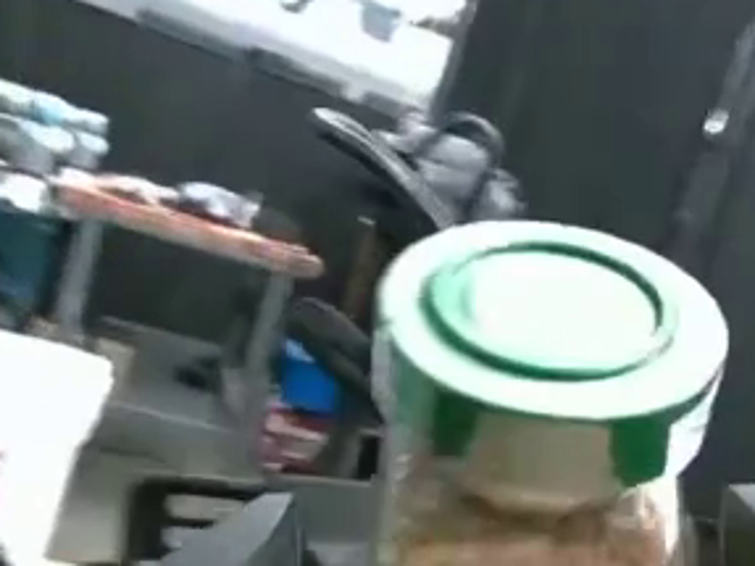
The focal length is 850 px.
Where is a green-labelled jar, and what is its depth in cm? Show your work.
Position in the image: (551, 346)
Edges: (383, 515), (677, 537)
Span in pixels = sqrt((677 - 383)^2 + (537 - 515)^2) = 295 px
Actual span ≈ 4.4 cm
Depth = focal length * actual span / span in pixels = 850 * 4.4 / 295 = 12.7 cm
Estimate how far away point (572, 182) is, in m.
1.38
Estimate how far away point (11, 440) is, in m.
1.95
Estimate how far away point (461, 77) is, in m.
1.47
